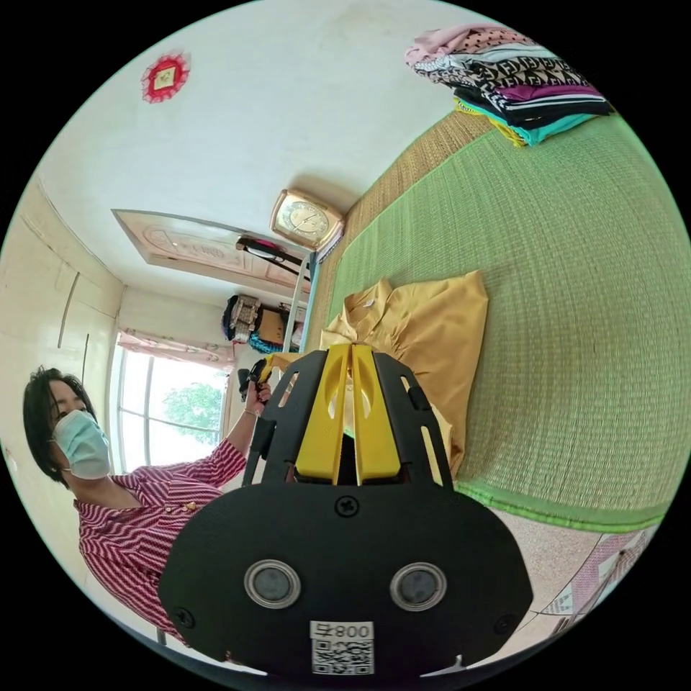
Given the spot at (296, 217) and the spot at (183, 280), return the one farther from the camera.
the spot at (183, 280)
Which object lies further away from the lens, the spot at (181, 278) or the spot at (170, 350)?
the spot at (170, 350)
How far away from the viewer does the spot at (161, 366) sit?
266 centimetres
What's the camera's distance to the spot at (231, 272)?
214 centimetres
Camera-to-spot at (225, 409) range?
301 centimetres
